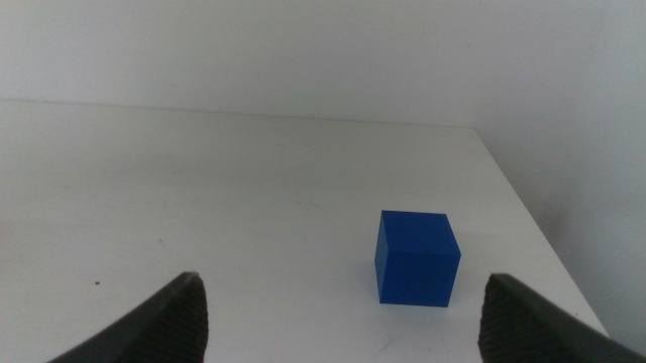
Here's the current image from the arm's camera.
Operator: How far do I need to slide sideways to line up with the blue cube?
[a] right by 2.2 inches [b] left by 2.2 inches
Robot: a
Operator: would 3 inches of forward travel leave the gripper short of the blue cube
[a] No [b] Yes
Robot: b
